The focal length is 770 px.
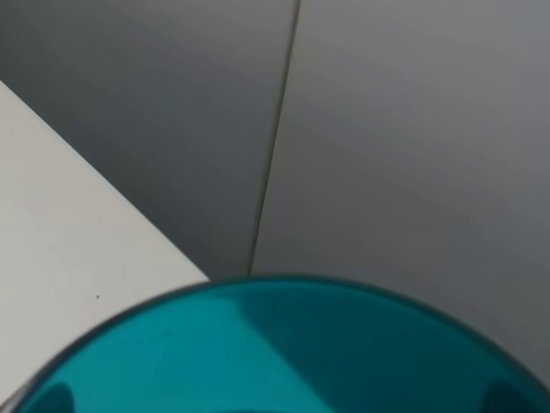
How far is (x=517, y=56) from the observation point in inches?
13.16

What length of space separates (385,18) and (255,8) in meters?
0.088

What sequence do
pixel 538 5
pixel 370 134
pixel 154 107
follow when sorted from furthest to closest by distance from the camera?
pixel 154 107 → pixel 370 134 → pixel 538 5

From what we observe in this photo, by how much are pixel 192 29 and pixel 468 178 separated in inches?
7.91

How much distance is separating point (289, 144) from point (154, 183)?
0.171m

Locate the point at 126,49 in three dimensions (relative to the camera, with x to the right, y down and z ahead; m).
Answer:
(-0.105, -0.111, 0.543)

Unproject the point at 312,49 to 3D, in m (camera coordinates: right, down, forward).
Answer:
(0.020, -0.085, 0.416)

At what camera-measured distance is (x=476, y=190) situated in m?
0.381

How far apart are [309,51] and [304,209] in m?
0.106

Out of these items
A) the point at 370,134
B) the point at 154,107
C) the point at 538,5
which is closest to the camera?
the point at 538,5

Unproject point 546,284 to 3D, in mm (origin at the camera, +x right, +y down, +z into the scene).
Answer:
(131, 38, 377)

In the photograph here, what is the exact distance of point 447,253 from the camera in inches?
16.27

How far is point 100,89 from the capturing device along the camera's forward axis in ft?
1.953

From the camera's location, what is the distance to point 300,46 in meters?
0.421

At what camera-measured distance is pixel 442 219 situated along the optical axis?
405 mm

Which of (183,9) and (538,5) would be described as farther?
(183,9)

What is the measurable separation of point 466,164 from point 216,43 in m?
0.176

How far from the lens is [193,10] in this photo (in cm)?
47.0

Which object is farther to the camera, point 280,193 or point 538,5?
point 280,193

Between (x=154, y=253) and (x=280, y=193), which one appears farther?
(x=280, y=193)

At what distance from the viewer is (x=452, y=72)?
361 millimetres

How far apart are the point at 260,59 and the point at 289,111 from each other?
34 millimetres

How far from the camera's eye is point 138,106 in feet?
1.853
